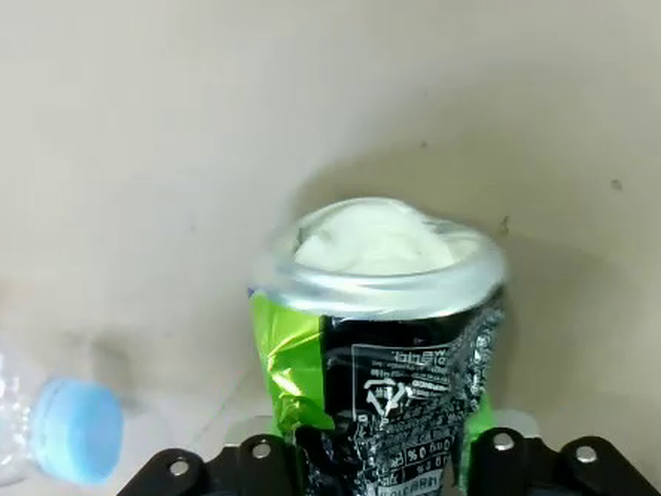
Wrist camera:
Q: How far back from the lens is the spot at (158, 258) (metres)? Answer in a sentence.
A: From where the picture was taken, the spot at (158, 258) is about 0.155 metres away.
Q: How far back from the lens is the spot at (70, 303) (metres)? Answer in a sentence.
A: From where the picture was taken, the spot at (70, 303) is about 0.164 metres away.
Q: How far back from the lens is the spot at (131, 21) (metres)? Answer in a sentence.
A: From where the picture was taken, the spot at (131, 21) is about 0.133 metres away.
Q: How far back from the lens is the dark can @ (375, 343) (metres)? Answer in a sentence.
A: From where the picture was taken, the dark can @ (375, 343) is about 0.107 metres away.
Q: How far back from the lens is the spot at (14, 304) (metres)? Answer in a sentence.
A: From where the picture was taken, the spot at (14, 304) is about 0.168 metres away.
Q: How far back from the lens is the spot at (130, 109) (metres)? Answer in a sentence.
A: From where the picture was taken, the spot at (130, 109) is about 0.141 metres away.
